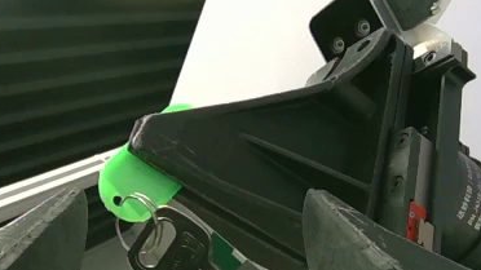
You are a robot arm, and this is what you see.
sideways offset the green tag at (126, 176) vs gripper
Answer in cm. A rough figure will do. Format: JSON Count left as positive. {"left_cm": 2}
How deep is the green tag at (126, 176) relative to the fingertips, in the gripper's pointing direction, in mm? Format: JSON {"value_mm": 5}
